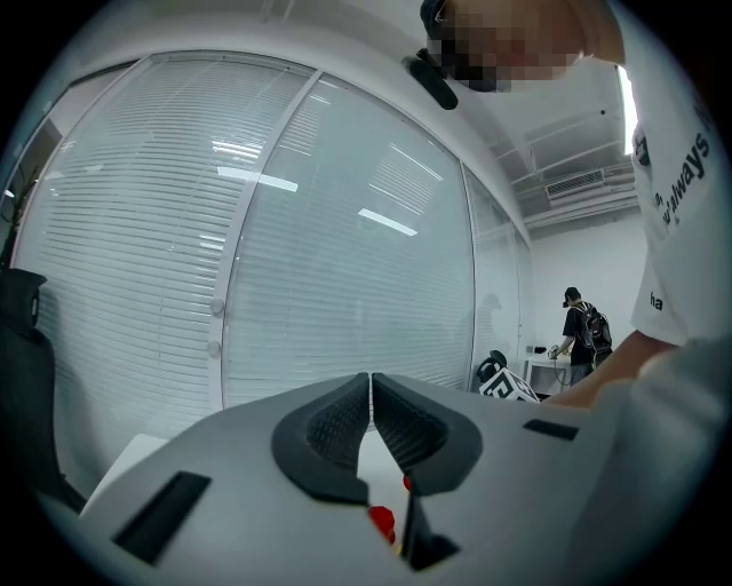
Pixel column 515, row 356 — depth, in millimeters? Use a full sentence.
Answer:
From where the picture was taken, pixel column 515, row 356 is about 1289 mm away.
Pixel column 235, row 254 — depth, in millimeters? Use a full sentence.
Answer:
From where the picture was taken, pixel column 235, row 254 is about 349 mm away.
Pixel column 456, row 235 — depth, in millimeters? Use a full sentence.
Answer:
From where the picture was taken, pixel column 456, row 235 is about 843 mm away.
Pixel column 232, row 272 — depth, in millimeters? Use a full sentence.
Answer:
From where the picture was taken, pixel column 232, row 272 is about 347 mm away.
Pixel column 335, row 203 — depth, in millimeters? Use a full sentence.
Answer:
From where the picture was taken, pixel column 335, row 203 is about 510 mm away.
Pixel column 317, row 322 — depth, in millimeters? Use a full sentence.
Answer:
From where the picture was taken, pixel column 317, row 322 is about 454 mm away.
